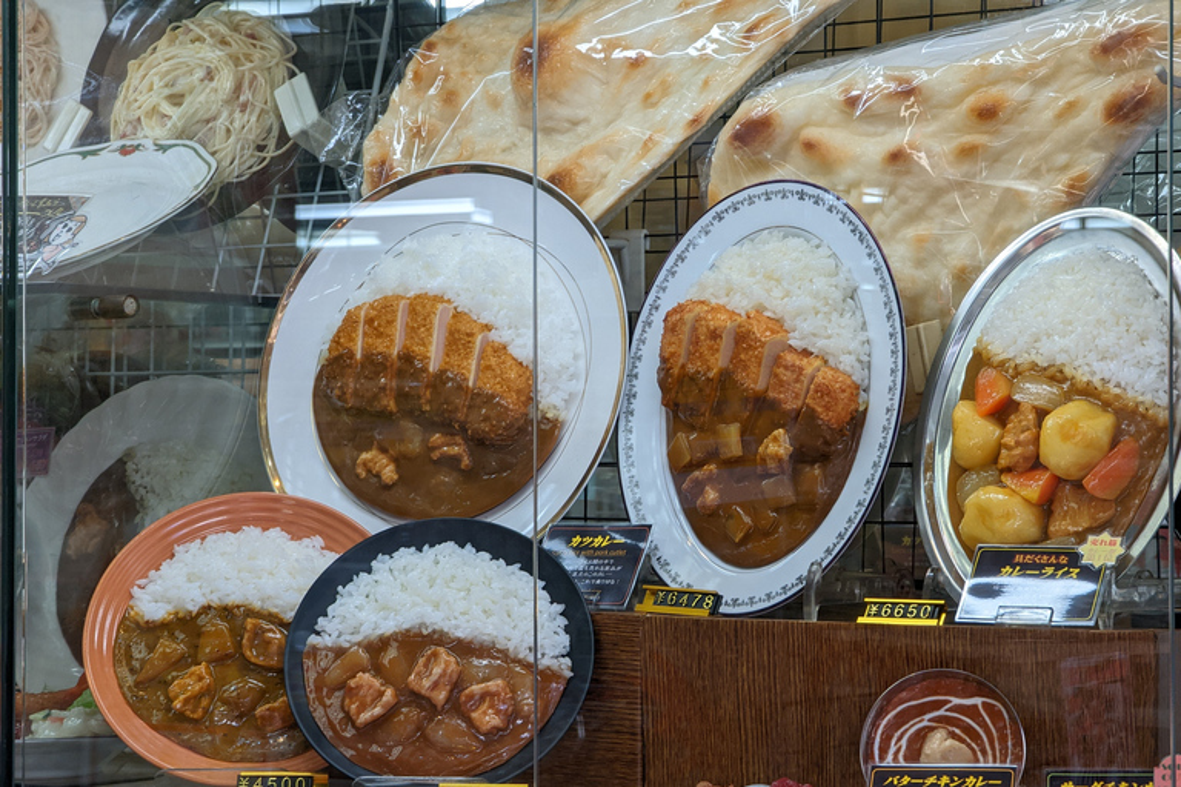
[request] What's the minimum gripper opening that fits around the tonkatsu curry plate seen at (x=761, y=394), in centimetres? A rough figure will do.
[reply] ~17 centimetres
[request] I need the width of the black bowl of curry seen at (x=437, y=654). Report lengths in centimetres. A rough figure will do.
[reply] ~19 centimetres
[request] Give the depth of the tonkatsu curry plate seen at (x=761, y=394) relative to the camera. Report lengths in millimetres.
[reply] ~922 millimetres
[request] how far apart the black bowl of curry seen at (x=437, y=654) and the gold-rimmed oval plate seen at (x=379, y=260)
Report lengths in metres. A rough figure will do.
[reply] ~0.28 metres
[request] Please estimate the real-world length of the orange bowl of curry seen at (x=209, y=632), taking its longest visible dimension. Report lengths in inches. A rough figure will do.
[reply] ~8 inches
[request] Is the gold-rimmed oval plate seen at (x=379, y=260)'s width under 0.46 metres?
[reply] Yes
